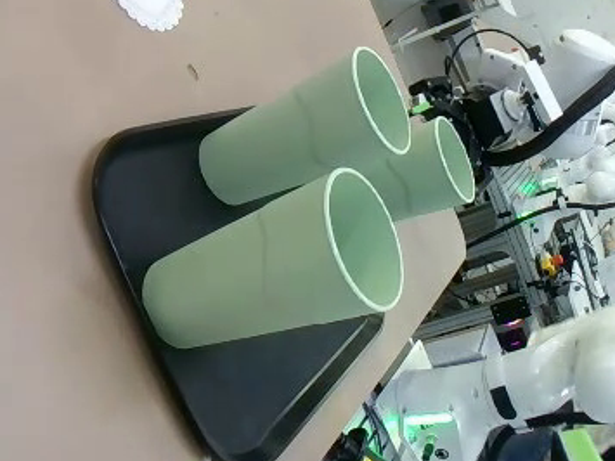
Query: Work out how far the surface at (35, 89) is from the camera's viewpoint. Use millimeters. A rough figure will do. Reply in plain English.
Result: The camera is separated from the surface at (35, 89) by 367 mm.
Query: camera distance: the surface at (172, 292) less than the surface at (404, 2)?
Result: Yep.
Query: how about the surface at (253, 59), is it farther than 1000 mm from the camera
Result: Nope.
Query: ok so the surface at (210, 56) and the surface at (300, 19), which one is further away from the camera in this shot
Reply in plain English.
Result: Of the two, the surface at (210, 56) and the surface at (300, 19), the farther is the surface at (300, 19).
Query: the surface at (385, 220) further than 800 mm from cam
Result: Nope.
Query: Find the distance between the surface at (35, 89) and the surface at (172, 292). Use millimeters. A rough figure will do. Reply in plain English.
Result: A string stretched from the surface at (35, 89) to the surface at (172, 292) would measure 155 mm.
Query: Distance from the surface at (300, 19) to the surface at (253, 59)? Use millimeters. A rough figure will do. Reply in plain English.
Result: The real-world distance between the surface at (253, 59) and the surface at (300, 19) is approximately 136 mm.
